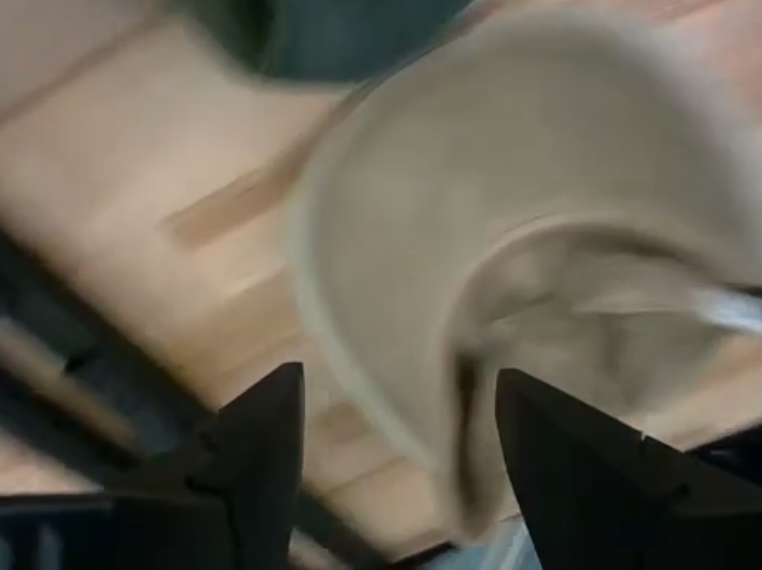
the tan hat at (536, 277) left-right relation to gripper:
right
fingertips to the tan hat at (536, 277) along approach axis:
0.125 m
